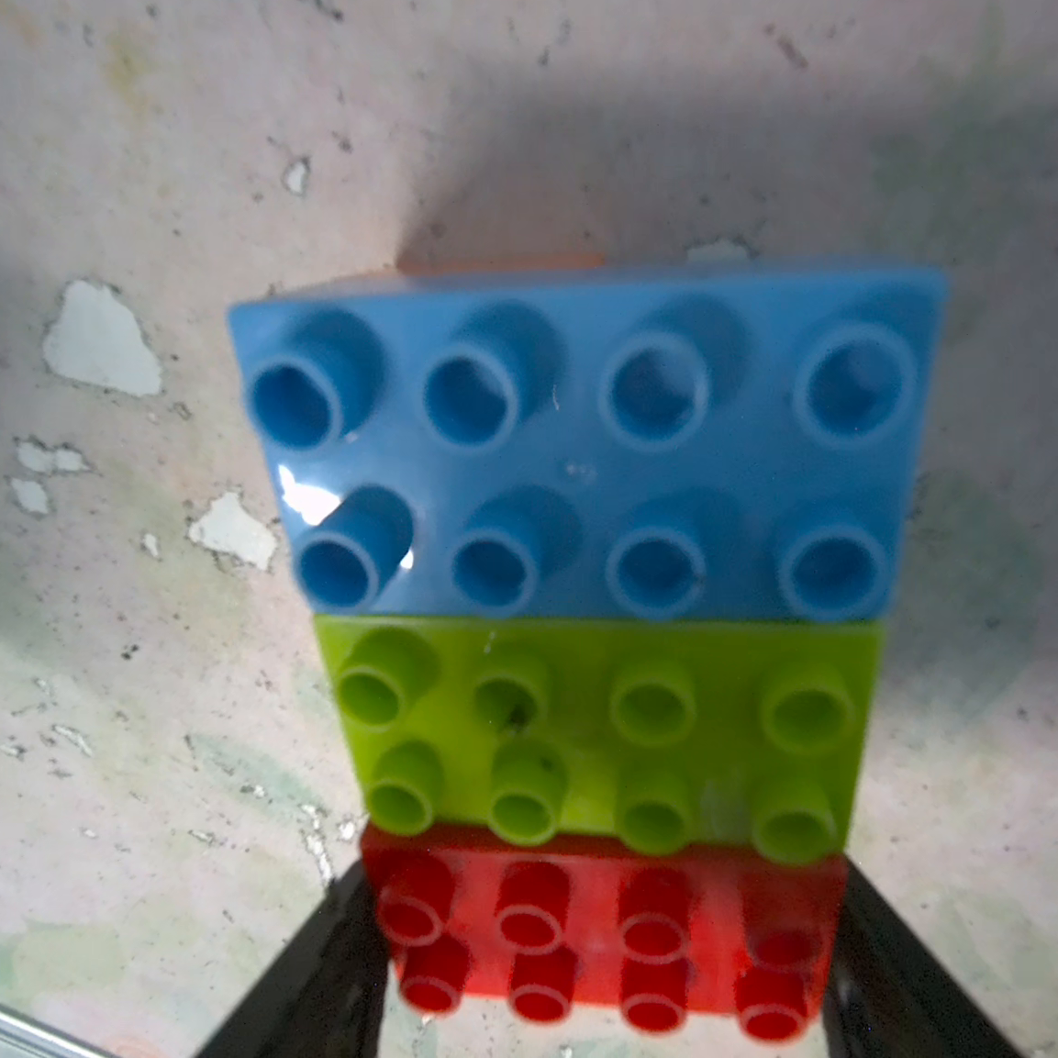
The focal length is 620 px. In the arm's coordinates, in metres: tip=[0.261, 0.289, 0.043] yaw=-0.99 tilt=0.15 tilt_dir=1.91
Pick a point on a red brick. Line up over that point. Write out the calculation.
Red brick: at (610, 940)
Going straight down, the gripper lands at: (588, 879)
Error right in the image ≈ 0.004 m
Error up in the image ≈ 0.003 m
Image right, in the arm's axes = (cos(yaw), sin(yaw)) = (cos(-0.99), sin(-0.99)) = (0.549, -0.836)
Image up, in the arm's axes = (-sin(yaw), cos(yaw)) = (0.836, 0.549)
Move = error right × image right + error up × image up = 0.004 × (0.549, -0.836) + 0.003 × (0.836, 0.549) = (0.005, -0.002) m
Goal = tip + move = (0.261, 0.289) + (0.005, -0.002) = (0.266, 0.287) m
Length of the move = √(0.005² + (-0.002)²) = 0.005 m
Lined up before the move (within 0.02 m)? 0.005 < 0.02, so yes
